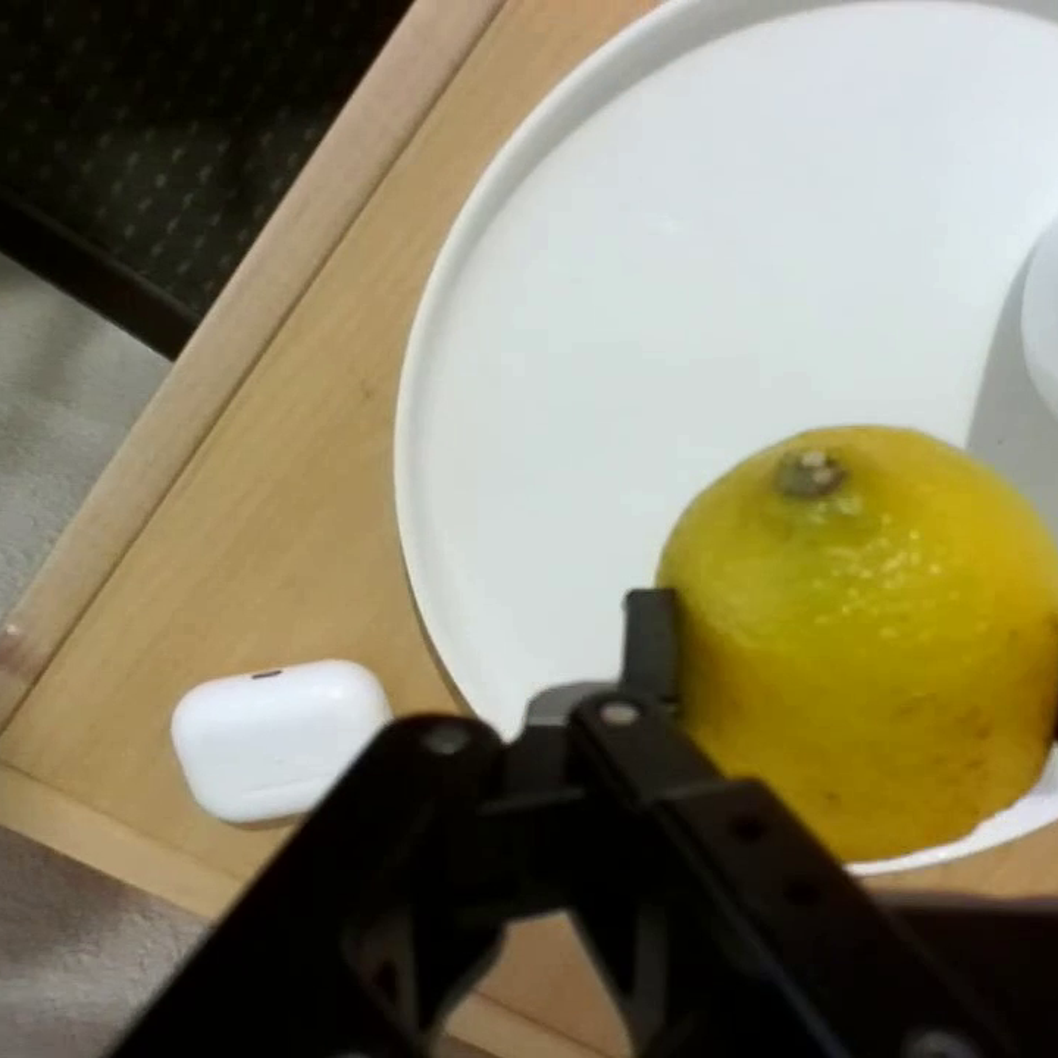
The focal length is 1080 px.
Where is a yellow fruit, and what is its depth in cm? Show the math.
Pixel: (861, 567)
Endpoints: (839, 428), (909, 851)
Span in pixels = √((909 - 839)² + (851 - 428)²) = 429 px
True span ≈ 6.4 cm
Depth = focal length · true span / span in pixels = 1080 · 6.4 / 429 = 16.1 cm
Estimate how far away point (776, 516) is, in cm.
15.5
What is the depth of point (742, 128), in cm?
28.1
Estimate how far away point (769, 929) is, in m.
0.083
